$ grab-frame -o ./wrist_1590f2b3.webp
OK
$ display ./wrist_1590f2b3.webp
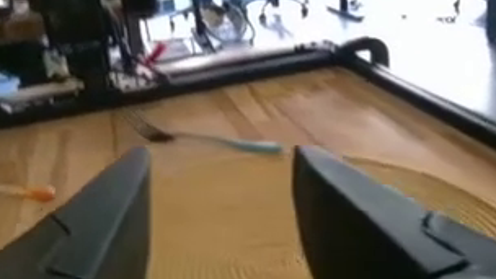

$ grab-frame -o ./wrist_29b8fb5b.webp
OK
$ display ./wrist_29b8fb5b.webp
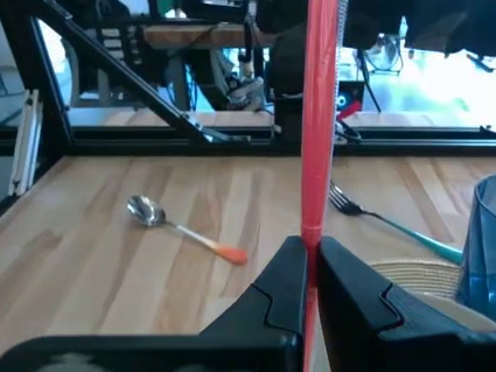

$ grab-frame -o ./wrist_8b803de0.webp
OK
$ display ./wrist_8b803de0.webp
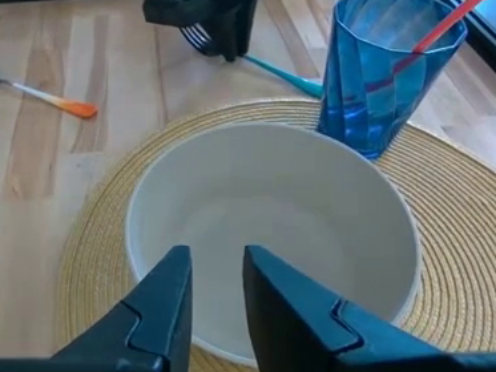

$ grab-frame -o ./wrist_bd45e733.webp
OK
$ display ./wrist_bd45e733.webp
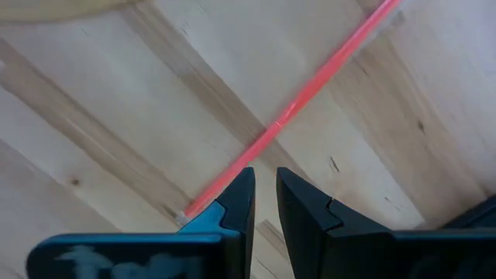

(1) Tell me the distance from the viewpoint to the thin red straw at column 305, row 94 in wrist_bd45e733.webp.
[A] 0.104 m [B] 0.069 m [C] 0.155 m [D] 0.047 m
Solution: [C] 0.155 m
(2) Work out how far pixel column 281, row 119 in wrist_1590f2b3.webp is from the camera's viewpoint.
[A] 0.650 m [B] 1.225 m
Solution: [A] 0.650 m
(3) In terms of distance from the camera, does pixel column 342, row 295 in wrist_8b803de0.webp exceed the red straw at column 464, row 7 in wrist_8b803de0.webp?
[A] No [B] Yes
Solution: [B] Yes
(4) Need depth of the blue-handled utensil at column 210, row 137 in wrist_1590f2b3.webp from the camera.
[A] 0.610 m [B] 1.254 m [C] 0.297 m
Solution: [A] 0.610 m
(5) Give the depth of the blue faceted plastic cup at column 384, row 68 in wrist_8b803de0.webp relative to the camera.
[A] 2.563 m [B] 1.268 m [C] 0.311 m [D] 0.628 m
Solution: [C] 0.311 m
